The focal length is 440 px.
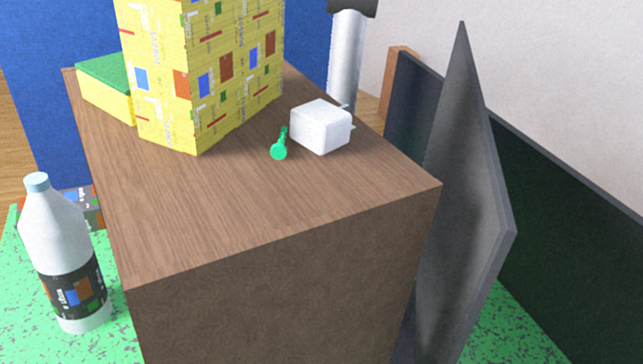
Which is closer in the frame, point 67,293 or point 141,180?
point 141,180

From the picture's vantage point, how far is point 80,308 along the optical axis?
747 millimetres

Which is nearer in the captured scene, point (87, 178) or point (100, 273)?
point (100, 273)

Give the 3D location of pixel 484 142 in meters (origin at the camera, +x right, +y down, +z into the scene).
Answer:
(0.167, -0.041, 0.448)

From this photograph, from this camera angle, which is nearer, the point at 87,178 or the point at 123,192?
the point at 123,192

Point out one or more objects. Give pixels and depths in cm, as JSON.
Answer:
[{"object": "monitor", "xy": [458, 222], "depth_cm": 50.3}, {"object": "bolt", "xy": [279, 148], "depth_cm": 38.6}, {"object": "bottle", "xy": [64, 257], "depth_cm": 67.7}, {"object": "plug", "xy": [321, 126], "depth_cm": 38.5}]

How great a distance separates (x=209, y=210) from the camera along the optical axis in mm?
330

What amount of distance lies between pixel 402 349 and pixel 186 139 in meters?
0.60

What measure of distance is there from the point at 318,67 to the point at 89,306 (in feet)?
3.43

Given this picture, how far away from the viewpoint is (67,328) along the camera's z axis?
0.77 meters

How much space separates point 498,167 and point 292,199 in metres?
0.19

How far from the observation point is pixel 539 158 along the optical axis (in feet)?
2.66

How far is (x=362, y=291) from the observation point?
41.3cm

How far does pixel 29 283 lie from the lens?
0.86 meters

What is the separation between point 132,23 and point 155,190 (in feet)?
0.43

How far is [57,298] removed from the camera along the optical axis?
0.72 meters

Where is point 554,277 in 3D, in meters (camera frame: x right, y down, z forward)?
(0.435, 0.178, 0.820)

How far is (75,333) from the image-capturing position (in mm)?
779
